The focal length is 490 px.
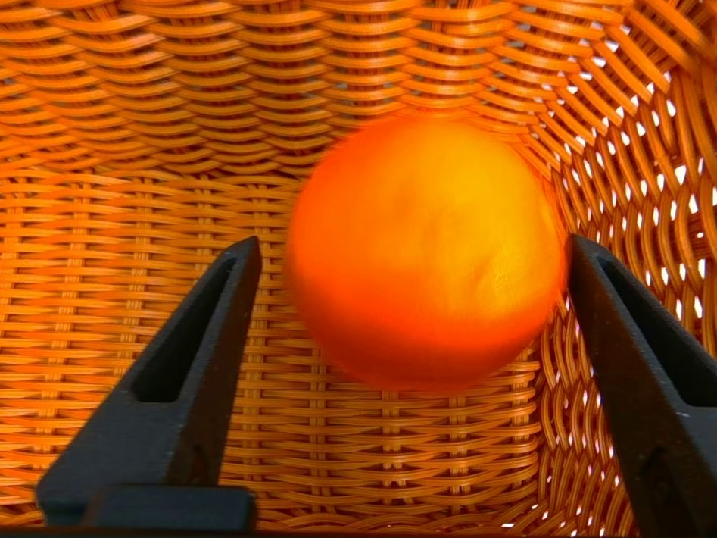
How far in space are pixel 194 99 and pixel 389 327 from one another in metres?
0.108

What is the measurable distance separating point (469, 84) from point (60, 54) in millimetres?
128

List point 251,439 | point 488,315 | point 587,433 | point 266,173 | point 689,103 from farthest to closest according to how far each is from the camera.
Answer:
point 266,173, point 251,439, point 587,433, point 689,103, point 488,315

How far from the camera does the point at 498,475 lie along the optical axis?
176mm

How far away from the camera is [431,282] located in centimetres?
10.9

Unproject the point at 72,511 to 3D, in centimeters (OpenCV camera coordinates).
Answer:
(-3.8, 3.2, 6.6)

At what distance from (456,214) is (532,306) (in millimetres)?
28

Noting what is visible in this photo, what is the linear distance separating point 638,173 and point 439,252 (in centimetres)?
8.4

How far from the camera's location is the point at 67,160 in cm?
19.5

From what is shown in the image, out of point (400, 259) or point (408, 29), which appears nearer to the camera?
point (400, 259)

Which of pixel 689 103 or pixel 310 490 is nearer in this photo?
pixel 689 103

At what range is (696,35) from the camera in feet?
0.416

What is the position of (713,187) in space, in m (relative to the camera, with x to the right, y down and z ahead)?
(0.090, -0.021, 0.123)

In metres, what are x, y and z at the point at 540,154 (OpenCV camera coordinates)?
(0.069, -0.044, 0.186)

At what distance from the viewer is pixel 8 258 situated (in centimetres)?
19.0

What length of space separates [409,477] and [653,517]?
0.335 feet

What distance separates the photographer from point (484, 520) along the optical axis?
17.1cm

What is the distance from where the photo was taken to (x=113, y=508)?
0.202ft

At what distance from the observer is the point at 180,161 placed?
19.4 centimetres

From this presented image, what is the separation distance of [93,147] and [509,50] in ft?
0.500

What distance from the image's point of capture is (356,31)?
0.471 feet

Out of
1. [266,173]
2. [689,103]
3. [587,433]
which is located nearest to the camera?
[689,103]

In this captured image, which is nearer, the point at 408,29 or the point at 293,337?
the point at 408,29
